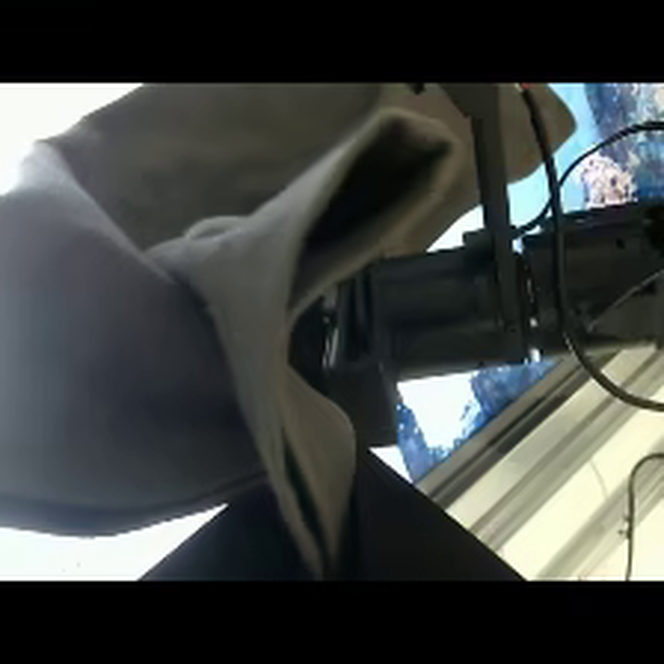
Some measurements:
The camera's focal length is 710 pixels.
**Distance from camera: which is greater, the spot at column 603, row 443 or the spot at column 419, row 425?**
spot at column 603, row 443

**Depth of the spot at column 659, row 508 from the viewer? (in centimeters)**
61.0

**Quick check: how far is the spot at column 567, row 428 from the spot at column 520, row 449? (in centimeters)**
5.3

**If you measured straight from the spot at column 659, row 508 to the spot at column 567, row 526 with a ruler, what would you get? (in centimeters)**
10.5

